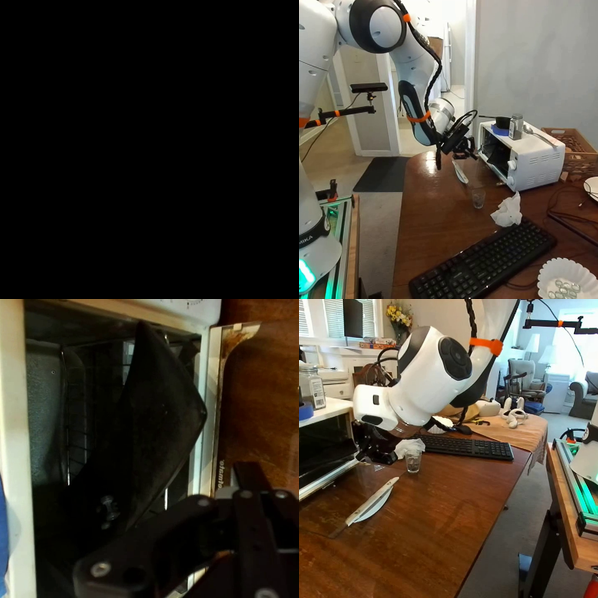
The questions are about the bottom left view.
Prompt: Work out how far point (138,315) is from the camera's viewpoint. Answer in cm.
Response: It's about 22.9 centimetres away.

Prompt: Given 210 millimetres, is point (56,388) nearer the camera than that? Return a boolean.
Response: false

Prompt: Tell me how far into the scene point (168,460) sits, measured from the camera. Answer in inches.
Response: About 9.5 inches.

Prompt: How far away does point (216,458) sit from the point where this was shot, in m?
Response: About 0.288 metres.

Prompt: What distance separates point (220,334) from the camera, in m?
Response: 0.267 metres from the camera.

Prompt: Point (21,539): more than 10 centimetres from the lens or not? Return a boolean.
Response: true

